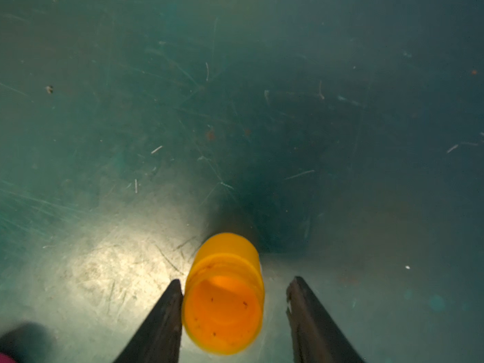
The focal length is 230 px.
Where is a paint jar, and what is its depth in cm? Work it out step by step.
Location: (223, 292)
Edges: (184, 290), (264, 297)
Span in the image = sqrt((264 - 184)^2 + (297 - 290)^2) = 80 px
Real span: about 2.9 cm
Depth = focal length * real span / span in the image = 230 * 2.9 / 80 = 8.3 cm
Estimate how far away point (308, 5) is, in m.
0.106
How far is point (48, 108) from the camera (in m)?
0.114
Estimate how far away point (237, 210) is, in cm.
11.5
